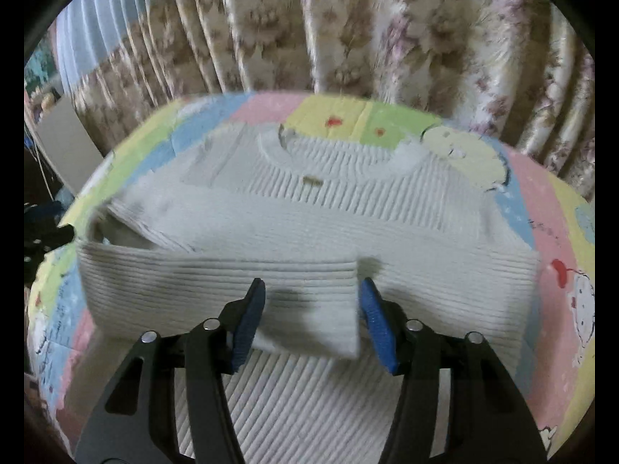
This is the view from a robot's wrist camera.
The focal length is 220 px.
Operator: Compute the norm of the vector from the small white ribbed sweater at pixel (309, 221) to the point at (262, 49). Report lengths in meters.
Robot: ~0.568 meters
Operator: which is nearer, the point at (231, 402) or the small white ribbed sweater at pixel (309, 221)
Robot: the point at (231, 402)
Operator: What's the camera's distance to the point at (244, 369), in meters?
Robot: ~0.115 meters
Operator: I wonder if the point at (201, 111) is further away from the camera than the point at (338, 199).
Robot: yes
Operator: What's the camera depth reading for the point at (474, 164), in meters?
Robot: ~0.214 meters
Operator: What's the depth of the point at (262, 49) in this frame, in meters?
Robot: ~0.446 meters
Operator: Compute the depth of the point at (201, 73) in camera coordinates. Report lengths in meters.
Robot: ~0.575 meters
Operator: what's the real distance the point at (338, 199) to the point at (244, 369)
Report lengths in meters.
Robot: ~0.151 meters
